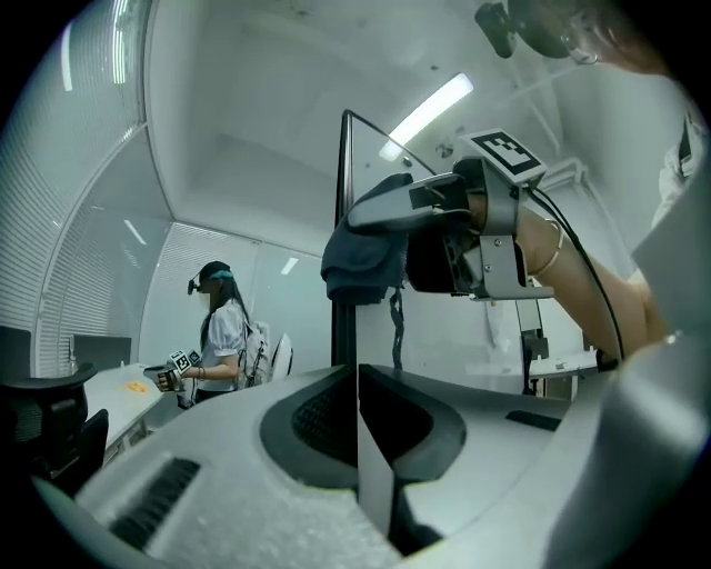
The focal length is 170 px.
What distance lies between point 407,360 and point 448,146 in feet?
6.412

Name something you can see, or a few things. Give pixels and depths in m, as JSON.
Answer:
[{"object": "frame post", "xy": [343, 335], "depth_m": 0.144}, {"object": "cloth", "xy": [364, 243], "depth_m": 0.126}]

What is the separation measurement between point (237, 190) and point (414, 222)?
103.00 inches

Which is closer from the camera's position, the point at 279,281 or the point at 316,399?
the point at 316,399

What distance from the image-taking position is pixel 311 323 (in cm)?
206.9

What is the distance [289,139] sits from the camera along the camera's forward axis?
71.90 inches

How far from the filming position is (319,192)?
8.089 ft

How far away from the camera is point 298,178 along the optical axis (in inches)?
89.29

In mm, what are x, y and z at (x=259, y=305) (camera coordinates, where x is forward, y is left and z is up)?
(1775, 1115, -229)

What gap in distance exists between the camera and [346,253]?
126 millimetres

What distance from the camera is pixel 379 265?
0.122 meters

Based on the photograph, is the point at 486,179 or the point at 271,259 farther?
the point at 271,259

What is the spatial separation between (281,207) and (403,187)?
8.171 ft

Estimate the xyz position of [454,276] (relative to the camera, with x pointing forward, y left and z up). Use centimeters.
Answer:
(15.0, -9.7, 0.9)

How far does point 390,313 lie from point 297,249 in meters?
2.258

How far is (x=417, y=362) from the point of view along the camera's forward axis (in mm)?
187

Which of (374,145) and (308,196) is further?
(308,196)

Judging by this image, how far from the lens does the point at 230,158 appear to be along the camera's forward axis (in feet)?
5.545
